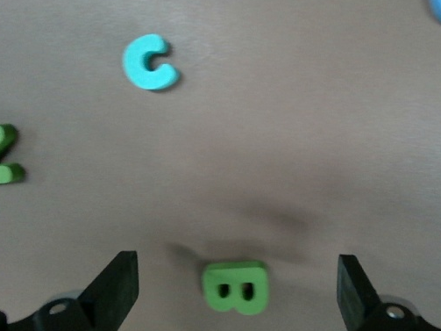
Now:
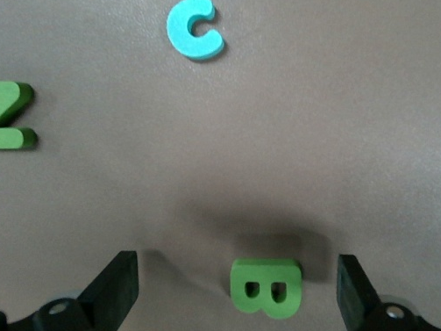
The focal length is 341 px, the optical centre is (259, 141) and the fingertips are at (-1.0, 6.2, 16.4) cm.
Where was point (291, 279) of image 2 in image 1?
[258, 279]
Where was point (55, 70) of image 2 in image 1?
[33, 110]
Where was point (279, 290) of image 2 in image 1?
[249, 289]
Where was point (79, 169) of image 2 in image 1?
[64, 195]
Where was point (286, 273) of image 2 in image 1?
[253, 274]
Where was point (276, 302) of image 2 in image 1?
[246, 300]
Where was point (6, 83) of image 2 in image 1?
out of view
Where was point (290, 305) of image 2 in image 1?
[259, 303]
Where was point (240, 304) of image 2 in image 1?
[214, 304]
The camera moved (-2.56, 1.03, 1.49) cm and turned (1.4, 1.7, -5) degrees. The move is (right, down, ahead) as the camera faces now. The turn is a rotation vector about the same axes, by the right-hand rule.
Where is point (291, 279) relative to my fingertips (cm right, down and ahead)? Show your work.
Same point in image 1: (258, 279)
Lens distortion: small
Corrected for the turn = (258, 279) rotated by (-1.4, -1.7, 5) degrees = (235, 288)
Parallax in x = 235 − 291 = -56 px
Pixels from centre = 235 − 259 = -24 px
Depth = (focal length × move right − pixels from centre × move ahead) / parallax = (341 × (-2.56) − (-24) × 1.49) / (-56) = (-872.96 − (-35.76)) / (-56) = -837.2 / (-56) = 15.0 cm
Right of the camera = (x − centre x) × depth / focal length = (291 − 259) × 15.0 / 341 = 1.4 cm
Down from the camera = (y − centre y) × depth / focal length = (279 − 141) × 15.0 / 341 = 6.1 cm
From the fingertips = (right, down, depth) − fingertips = (1.4, 6.1, 15.0) − (-1.0, 6.2, 16.4) = (2.4, -0.1, -1.4) cm
Would the fingertips close on that exact spot? maybe
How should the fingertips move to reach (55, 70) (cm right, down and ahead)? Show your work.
Same point in image 1: (33, 110)
Lens distortion: small
Corrected for the turn = (33, 110) rotated by (-1.4, -1.7, 5) degrees = (22, 97)
Parallax in x = 22 − 55 = -33 px
Pixels from centre = 22 − 259 = -237 px
Depth = (focal length × move right − pixels from centre × move ahead) / parallax = (341 × (-2.56) − (-237) × 1.49) / (-33) = (-872.96 − (-353.13)) / (-33) = -519.83 / (-33) = 15.8 cm
Right of the camera = (x − centre x) × depth / focal length = (55 − 259) × 15.8 / 341 = -9.5 cm
Down from the camera = (y − centre y) × depth / focal length = (70 − 141) × 15.8 / 341 = -3.3 cm
From the fingertips = (right, down, depth) − fingertips = (-9.5, -3.3, 15.8) − (-1.0, 6.2, 16.4) = (-8.5, -9.5, -0.6) cm
Would the fingertips close on that exact spot? no
